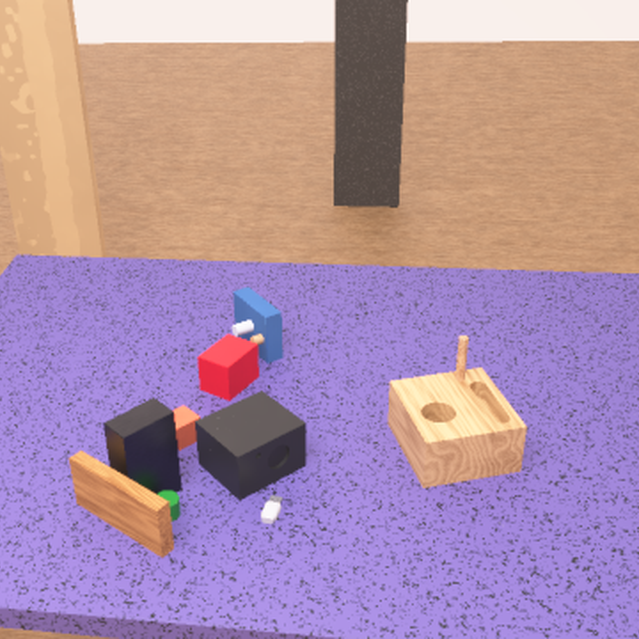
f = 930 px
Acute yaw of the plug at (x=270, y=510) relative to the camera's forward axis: 14 degrees
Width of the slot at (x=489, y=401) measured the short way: 0.7 inches
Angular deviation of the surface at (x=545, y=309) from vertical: 90 degrees
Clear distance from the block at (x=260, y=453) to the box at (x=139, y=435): 1.4 inches
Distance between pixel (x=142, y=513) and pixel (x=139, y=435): 2.9 inches
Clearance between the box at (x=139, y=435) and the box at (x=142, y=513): 0.2 inches
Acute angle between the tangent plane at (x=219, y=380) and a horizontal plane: 90 degrees
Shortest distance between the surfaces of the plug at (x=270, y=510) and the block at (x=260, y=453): 0.8 inches
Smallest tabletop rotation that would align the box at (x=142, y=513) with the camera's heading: 53 degrees
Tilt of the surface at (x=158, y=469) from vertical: 0 degrees
